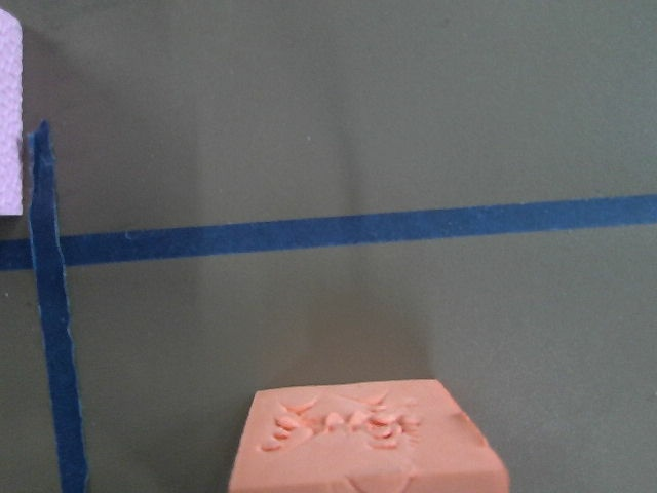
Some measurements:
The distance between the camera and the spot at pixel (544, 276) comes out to 162 millimeters.
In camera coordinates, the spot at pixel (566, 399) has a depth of 165 millimeters.
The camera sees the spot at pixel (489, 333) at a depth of 162 millimeters.
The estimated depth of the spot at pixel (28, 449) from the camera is 157 millimeters.
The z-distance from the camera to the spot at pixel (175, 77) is 151 millimeters.
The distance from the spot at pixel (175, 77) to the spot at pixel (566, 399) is 170 millimeters.
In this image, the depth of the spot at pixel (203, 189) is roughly 154 millimeters.
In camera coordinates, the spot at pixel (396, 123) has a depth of 156 millimeters.
